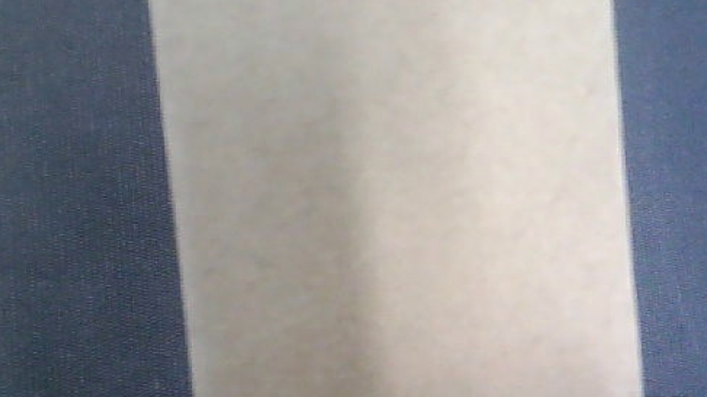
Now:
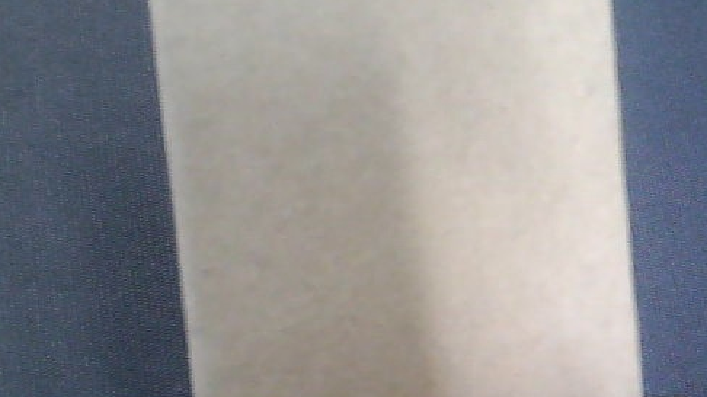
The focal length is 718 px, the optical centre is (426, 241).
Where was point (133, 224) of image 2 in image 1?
[120, 216]
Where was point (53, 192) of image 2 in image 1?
[38, 177]
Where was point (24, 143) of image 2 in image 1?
[10, 124]
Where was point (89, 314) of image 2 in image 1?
[68, 306]
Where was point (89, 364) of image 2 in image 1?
[65, 357]
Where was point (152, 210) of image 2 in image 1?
[141, 202]
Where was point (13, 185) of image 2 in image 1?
out of view
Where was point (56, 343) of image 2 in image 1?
[31, 334]
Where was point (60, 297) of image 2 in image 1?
[39, 286]
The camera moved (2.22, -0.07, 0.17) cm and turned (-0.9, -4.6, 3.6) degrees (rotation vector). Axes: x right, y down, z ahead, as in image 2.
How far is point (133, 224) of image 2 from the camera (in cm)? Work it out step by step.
Match in image 1: (120, 216)
Lens distortion: small
Corrected for the turn = (120, 216) rotated by (0.9, 4.6, -3.6) degrees = (185, 223)
Parallax in x = 185 − 133 = 52 px
Pixels from centre = 185 − 426 = -241 px
Depth = (focal length × move right − pixels from centre × move ahead) / parallax = (718 × 2.22 − (-241) × 0.17) / 52 = (1593.96 − (-40.97)) / 52 = 1634.93 / 52 = 31.4 cm
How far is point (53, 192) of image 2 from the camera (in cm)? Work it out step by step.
Match in image 1: (38, 177)
Lens distortion: small
Corrected for the turn = (38, 177) rotated by (0.9, 4.6, -3.6) degrees = (106, 190)
Parallax in x = 106 − 53 = 53 px
Pixels from centre = 106 − 426 = -320 px
Depth = (focal length × move right − pixels from centre × move ahead) / parallax = (718 × 2.22 − (-320) × 0.17) / 53 = (1593.96 − (-54.4)) / 53 = 1648.36 / 53 = 31.1 cm
